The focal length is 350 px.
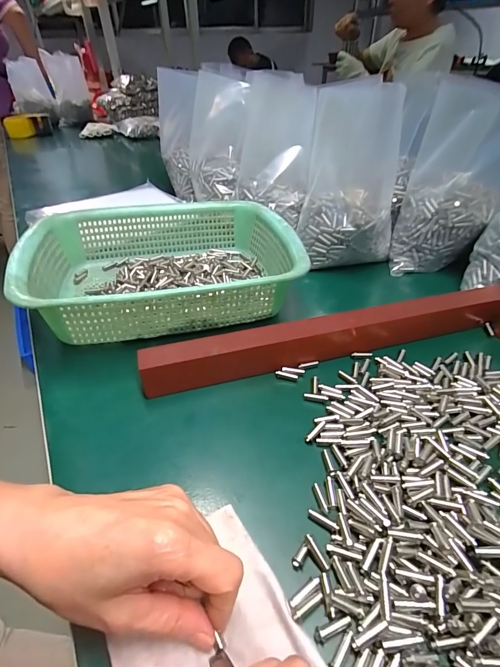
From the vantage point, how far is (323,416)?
0.299m

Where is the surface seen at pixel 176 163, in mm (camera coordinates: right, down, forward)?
(-146, -339, 704)

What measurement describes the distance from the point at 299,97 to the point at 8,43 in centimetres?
156.0

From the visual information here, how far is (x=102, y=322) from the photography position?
0.339m

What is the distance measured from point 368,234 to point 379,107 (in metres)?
0.145

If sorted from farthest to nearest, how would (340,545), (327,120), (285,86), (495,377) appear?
(285,86) → (327,120) → (495,377) → (340,545)

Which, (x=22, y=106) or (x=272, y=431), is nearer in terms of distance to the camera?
(x=272, y=431)

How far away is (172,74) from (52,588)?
29.20 inches

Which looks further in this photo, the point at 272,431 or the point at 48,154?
the point at 48,154

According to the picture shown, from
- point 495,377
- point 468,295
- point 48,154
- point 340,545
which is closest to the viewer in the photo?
point 340,545

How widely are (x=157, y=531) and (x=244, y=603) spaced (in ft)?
0.250

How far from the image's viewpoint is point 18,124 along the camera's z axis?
1.222 metres

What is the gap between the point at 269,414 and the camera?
30.7 centimetres

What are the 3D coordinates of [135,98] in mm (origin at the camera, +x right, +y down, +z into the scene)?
(-407, -831, 1246)

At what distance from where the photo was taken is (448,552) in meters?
0.207

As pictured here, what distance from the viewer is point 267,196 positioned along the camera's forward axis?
1.685 ft

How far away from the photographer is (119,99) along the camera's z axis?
125.0 centimetres

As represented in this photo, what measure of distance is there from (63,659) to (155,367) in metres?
0.272

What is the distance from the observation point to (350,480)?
0.252m

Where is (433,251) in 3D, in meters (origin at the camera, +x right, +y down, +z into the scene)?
(0.245, -0.110, 0.470)

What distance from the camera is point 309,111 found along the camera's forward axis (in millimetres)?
501

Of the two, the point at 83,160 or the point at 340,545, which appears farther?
the point at 83,160

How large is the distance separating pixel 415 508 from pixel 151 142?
130.3 cm
